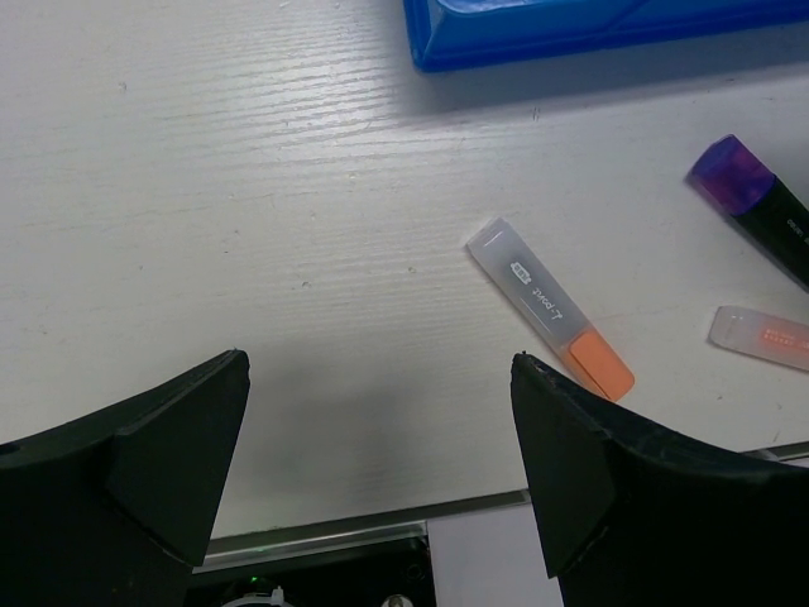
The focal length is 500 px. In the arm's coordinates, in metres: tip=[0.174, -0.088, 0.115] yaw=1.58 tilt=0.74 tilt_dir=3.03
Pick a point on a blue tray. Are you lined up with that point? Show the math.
Blue tray: at (456, 34)
Where the gripper would land if lowered vertically: (362, 309)
Gap right in the image: about 0.035 m
Gap up in the image: about 0.115 m
Image right, in the arm's axes = (cos(yaw), sin(yaw)) = (cos(1.58), sin(1.58)) = (-0.009, 1.000)
Image up, in the arm's axes = (-sin(yaw), cos(yaw)) = (-1.000, -0.009)
Move = gap right * image right + gap up * image up = 0.035 * (-0.009, 1.000) + 0.115 * (-1.000, -0.009) = (-0.115, 0.034) m
Target = tip + move = (0.174, -0.088) + (-0.115, 0.034) = (0.059, -0.054) m
Distance to move = sqrt((-0.115)^2 + 0.034^2) = 0.120 m
Lined up (within 0.02 m)? 0.120 >= 0.02, so no
